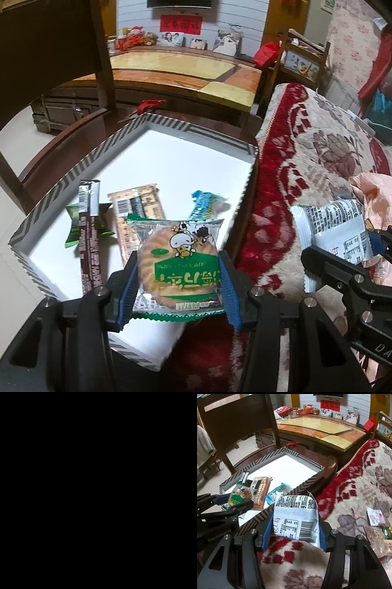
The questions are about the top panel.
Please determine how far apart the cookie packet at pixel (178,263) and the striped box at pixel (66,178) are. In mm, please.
209 mm
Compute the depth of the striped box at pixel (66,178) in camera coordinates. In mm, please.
207 mm
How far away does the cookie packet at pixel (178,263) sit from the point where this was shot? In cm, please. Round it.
10 cm
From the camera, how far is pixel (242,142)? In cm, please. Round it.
29 cm
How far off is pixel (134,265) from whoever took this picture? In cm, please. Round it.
9 cm
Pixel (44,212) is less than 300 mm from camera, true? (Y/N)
Y
